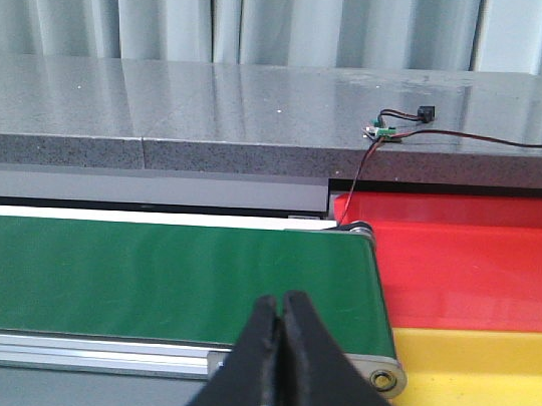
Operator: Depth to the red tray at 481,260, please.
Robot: It's roughly 518mm from the lens.
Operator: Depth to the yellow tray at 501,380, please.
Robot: It's roughly 362mm from the lens.
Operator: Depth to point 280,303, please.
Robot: It's roughly 253mm from the lens.
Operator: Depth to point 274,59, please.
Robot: It's roughly 1116mm from the lens.
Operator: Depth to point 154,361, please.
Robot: It's roughly 298mm from the lens.
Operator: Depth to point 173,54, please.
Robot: It's roughly 1105mm from the lens.
